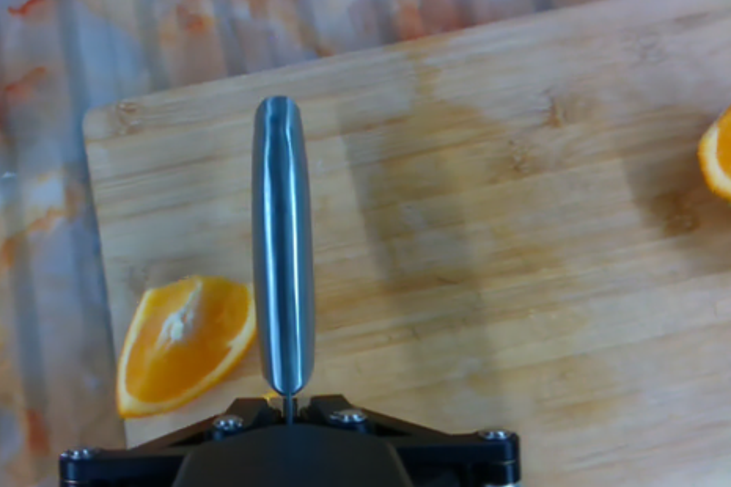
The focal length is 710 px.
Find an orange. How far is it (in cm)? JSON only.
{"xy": [189, 336], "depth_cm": 28.5}
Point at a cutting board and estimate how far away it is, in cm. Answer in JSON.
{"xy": [557, 300], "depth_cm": 31.6}
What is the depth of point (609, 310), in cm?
31.5
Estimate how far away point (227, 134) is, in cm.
33.8
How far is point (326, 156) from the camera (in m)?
0.334
